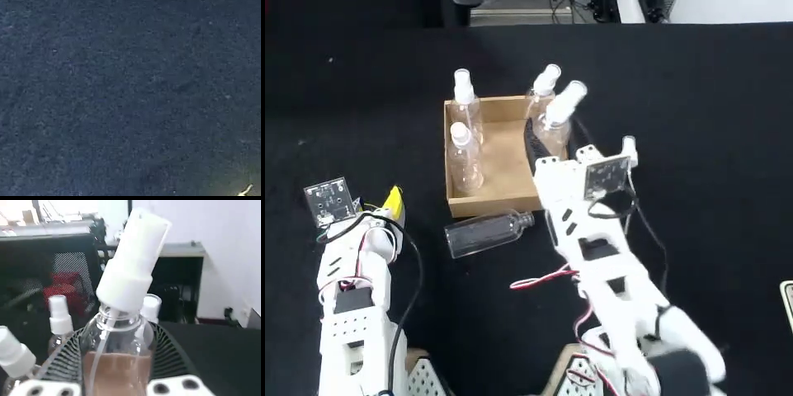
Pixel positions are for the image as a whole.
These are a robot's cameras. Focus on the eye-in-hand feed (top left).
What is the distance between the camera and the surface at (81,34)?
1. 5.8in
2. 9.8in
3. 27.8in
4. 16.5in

2

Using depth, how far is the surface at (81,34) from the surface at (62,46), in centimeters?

1.4cm.

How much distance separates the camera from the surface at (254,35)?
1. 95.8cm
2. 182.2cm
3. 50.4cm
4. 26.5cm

4

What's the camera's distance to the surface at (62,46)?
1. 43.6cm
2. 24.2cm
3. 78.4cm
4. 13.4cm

2

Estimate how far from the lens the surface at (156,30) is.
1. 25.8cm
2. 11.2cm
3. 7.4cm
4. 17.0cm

1

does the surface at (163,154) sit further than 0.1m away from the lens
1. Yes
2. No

1

